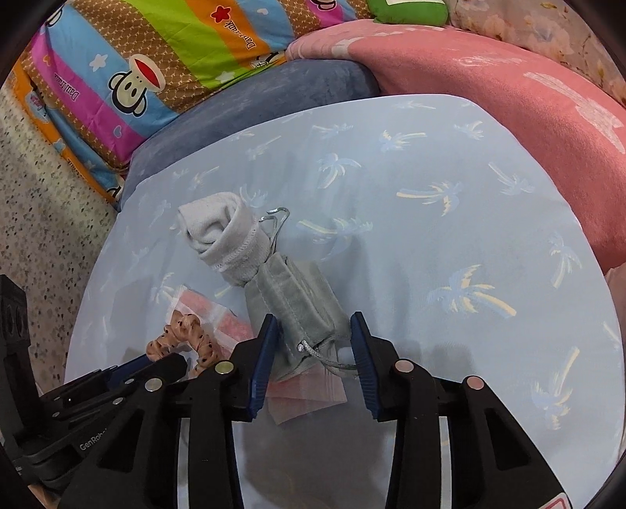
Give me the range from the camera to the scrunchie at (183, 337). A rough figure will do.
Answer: ~136 mm.
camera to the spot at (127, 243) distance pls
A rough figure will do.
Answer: ~284 mm.
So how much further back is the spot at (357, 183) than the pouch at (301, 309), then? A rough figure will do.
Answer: ~70 mm.
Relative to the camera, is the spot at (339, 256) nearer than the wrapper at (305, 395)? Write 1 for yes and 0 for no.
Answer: 0
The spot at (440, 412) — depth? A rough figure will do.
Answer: ~61 mm.
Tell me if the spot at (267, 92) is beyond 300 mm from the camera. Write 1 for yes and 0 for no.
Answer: 1
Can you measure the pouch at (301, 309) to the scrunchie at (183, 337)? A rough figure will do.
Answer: ~83 mm.
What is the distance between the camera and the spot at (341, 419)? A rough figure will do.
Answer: ~111 mm.
